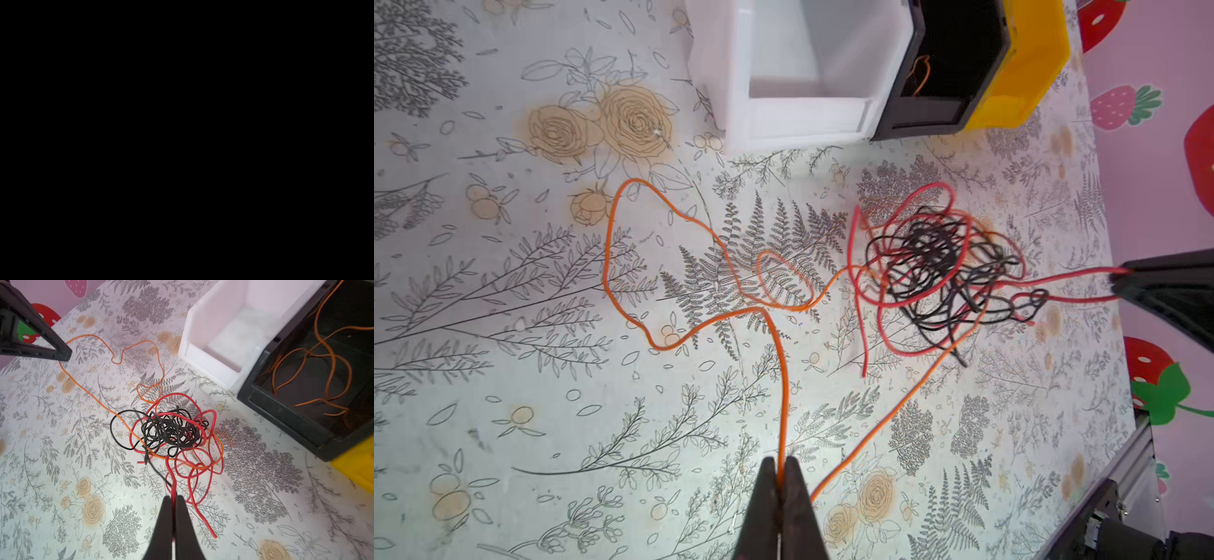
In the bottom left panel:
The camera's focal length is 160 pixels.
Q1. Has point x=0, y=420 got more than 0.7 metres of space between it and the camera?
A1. Nope.

